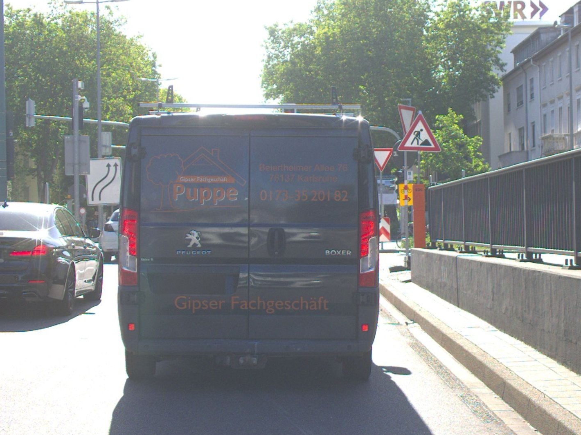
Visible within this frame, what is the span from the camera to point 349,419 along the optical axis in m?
9.64

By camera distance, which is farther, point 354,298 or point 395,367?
point 395,367

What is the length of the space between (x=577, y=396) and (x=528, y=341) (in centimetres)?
342

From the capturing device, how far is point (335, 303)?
10.5 metres

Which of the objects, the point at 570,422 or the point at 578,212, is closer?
the point at 570,422

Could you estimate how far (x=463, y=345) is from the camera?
13.5 metres

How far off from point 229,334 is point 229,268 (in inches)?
19.9

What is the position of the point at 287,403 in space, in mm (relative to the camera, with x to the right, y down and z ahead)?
(-19, 1389, 10503)

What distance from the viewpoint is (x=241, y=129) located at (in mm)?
10538

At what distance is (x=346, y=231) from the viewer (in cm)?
1048

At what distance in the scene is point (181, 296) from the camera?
34.4 ft

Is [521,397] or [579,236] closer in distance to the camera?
[521,397]

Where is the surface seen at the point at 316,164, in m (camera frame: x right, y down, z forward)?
(0.20, -0.39, 10.44)

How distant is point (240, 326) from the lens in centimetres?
1049

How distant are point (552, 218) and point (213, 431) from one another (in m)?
5.57

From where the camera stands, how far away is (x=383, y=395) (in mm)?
10871

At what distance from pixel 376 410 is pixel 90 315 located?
29.1 feet

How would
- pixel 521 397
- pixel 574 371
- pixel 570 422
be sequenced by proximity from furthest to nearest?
pixel 574 371
pixel 521 397
pixel 570 422

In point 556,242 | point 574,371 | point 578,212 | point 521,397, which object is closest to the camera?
point 521,397

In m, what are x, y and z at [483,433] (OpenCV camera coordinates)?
(1.26, 1.40, 9.14)

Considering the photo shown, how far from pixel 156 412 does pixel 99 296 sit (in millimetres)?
10628

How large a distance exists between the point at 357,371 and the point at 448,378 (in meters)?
1.15

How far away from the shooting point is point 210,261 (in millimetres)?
10435
